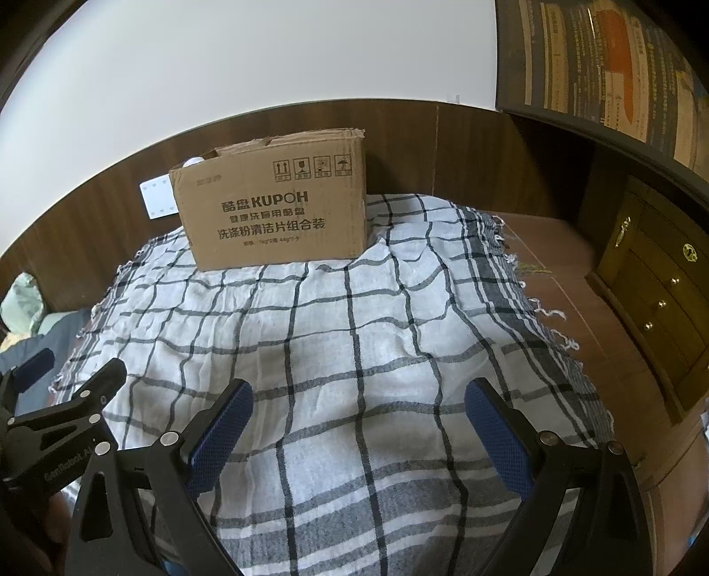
Input: Report the depth value at the spot at pixel 441,404. Reply in plain English.
Output: Roughly 7.6 inches.
Input: Which lies at the greater depth: the spot at pixel 262,237 or the spot at pixel 434,386? Reply in plain English.
Output: The spot at pixel 262,237 is the more distant one.
Input: From the camera, how far is the spot at pixel 565,239? Reply in plain English.
Output: 16.7 inches.
Input: Work out how far the spot at pixel 399,363 is from the camera's viewpoint. Reply in plain English.
Output: Approximately 8.6 inches.
Input: I'd like to know which is nearer the camera: the spot at pixel 357,512 or the spot at pixel 426,435. Reply in plain English.
Output: Looks like the spot at pixel 357,512.
Input: Distance from the spot at pixel 357,512 to the spot at pixel 434,386? Reply in plain English.
Output: Just about 4.3 inches.
Input: dist the spot at pixel 441,404 to the spot at pixel 262,237? Reply in plain English.
Output: I'd say 10.5 inches.
